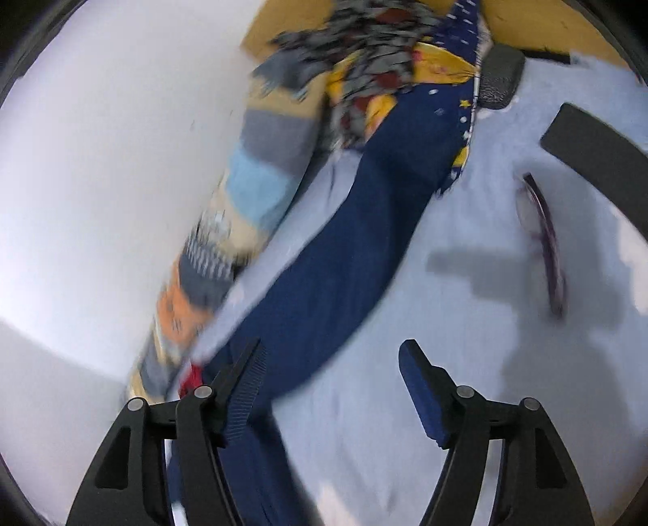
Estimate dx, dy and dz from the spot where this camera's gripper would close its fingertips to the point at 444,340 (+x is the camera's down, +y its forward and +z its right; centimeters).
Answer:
(1.7, 5.8, 9.5)

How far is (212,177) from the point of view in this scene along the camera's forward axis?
2.938 ft

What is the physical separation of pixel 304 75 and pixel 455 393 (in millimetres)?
465

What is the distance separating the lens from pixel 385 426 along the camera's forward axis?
0.188 meters

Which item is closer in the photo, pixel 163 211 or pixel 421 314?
pixel 421 314

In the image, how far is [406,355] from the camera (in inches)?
3.99

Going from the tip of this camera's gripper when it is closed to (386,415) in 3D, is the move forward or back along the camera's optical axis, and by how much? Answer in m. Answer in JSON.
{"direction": "forward", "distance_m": 0.063}

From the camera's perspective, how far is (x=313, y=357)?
0.279 metres

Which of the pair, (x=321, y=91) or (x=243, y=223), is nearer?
(x=321, y=91)

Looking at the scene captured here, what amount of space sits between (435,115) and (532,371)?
0.289m

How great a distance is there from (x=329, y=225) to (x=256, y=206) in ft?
0.641

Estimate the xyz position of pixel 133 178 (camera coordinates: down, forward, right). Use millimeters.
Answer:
(-395, 717, -787)

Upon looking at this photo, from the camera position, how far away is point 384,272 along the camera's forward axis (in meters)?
0.249

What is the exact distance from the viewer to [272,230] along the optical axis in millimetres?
499

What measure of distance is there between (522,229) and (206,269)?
1.802 ft

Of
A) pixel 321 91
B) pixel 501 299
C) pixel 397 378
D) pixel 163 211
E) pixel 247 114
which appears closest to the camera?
pixel 501 299

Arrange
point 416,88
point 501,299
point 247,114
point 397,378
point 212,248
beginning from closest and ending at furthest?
1. point 501,299
2. point 397,378
3. point 416,88
4. point 247,114
5. point 212,248

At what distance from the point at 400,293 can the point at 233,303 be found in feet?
1.265

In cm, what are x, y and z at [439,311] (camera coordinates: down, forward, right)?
(3.1, 20.1, 9.7)

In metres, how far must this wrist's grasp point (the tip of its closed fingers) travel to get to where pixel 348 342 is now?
0.132

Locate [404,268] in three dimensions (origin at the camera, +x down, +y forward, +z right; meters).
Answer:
(-0.008, 0.246, 0.077)

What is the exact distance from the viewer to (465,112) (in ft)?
0.753

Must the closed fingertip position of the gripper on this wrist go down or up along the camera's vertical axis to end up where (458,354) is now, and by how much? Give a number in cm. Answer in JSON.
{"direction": "down", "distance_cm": 2.6}

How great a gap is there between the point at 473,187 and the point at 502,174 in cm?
3.8

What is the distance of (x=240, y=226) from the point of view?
18.80 inches

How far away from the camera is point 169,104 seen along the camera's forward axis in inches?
25.45
